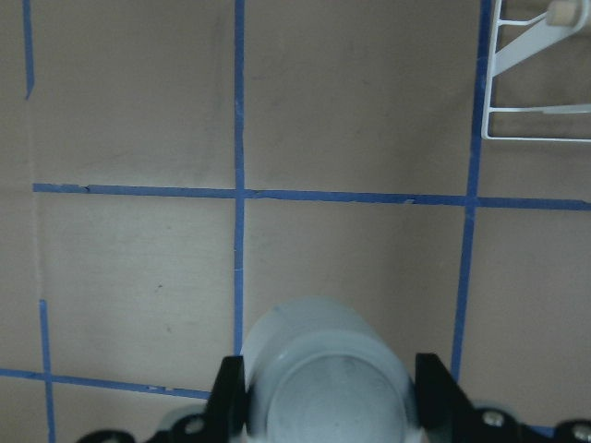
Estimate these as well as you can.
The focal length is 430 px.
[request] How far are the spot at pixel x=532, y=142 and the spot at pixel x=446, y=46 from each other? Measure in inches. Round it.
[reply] 5 inches
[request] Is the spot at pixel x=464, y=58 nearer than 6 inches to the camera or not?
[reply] No
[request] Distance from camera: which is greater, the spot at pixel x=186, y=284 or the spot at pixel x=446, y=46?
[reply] The spot at pixel x=186, y=284
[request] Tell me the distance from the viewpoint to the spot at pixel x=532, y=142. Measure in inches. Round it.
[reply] 16 inches
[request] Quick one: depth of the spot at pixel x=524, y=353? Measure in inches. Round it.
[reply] 17 inches
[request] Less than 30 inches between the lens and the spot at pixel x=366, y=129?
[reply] Yes
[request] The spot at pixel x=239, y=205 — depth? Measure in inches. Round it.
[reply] 18 inches
